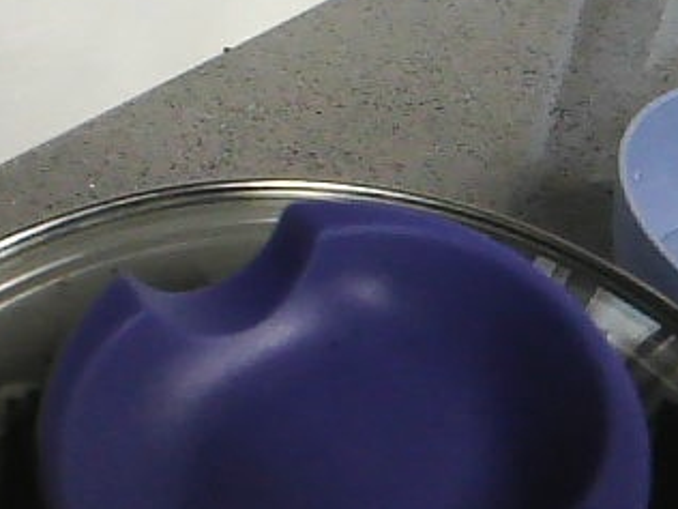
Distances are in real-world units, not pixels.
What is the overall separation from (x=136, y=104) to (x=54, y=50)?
0.051 meters

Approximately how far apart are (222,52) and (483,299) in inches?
15.35

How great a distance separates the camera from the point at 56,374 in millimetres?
112

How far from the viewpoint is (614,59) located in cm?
51.3

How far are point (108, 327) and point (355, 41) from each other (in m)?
0.404

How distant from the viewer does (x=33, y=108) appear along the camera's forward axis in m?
0.420

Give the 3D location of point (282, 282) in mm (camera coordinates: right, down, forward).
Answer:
(-7, 3, 127)

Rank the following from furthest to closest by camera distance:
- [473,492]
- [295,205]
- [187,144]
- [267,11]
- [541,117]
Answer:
[267,11] > [541,117] > [187,144] > [295,205] > [473,492]

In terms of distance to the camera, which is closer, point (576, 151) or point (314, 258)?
point (314, 258)

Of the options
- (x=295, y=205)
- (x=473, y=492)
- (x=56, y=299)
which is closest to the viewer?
(x=473, y=492)

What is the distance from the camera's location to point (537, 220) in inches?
16.63

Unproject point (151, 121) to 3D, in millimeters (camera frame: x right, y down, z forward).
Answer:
(-80, -56, 446)

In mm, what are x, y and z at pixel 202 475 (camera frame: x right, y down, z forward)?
(-14, 22, 111)

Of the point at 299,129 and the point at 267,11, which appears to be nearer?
the point at 299,129

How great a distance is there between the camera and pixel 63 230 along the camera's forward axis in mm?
200

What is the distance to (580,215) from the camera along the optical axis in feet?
1.399

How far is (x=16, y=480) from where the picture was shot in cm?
10.0

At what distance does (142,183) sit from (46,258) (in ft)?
0.727

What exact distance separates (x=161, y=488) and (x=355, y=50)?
1.338 feet

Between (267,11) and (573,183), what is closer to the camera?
(573,183)

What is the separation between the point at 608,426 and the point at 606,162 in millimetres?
358

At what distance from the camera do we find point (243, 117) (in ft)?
1.489

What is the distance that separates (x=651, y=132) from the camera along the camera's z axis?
383 millimetres
